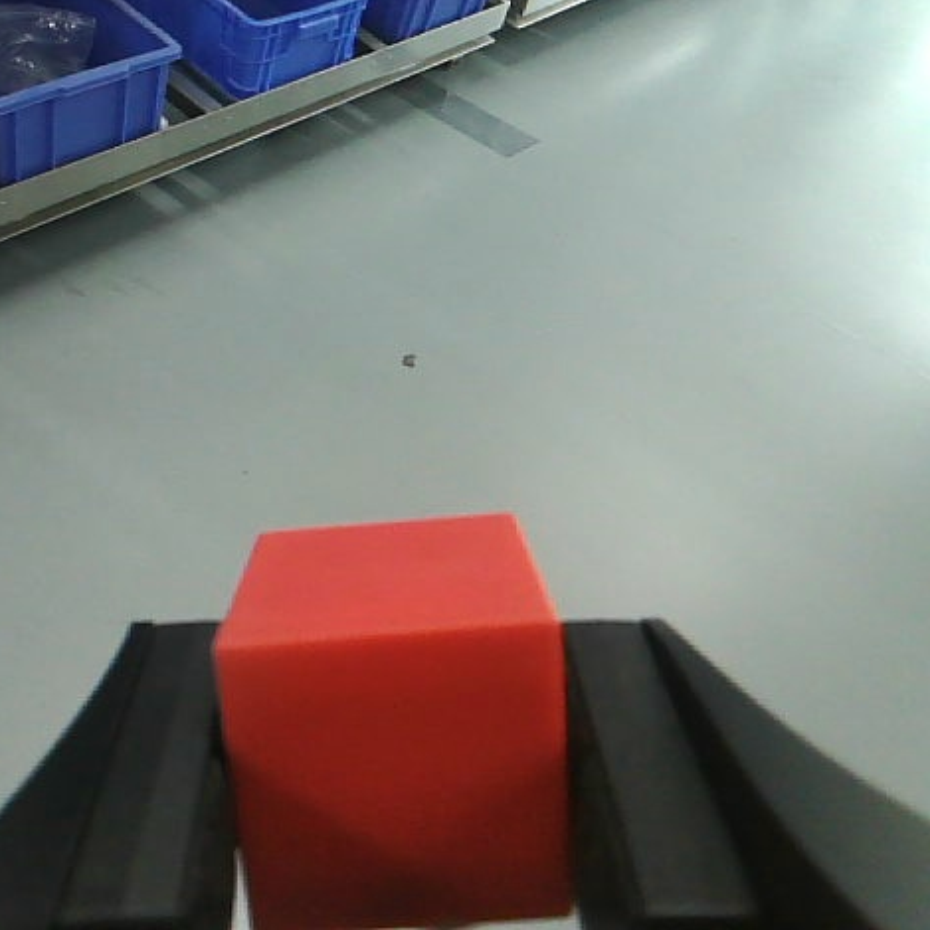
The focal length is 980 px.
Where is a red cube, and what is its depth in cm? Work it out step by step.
Location: (390, 661)
Edge pixels: (226, 738), (565, 712)
Apparent size = √((565 - 226)² + (738 - 712)²) = 340 px
Physical size ≈ 3.4 cm
Depth = focal length · physical size / apparent size = 980 · 3.4 / 340 = 9.8 cm
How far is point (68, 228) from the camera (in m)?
1.763
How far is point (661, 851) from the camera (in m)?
0.080
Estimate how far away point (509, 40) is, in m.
2.595
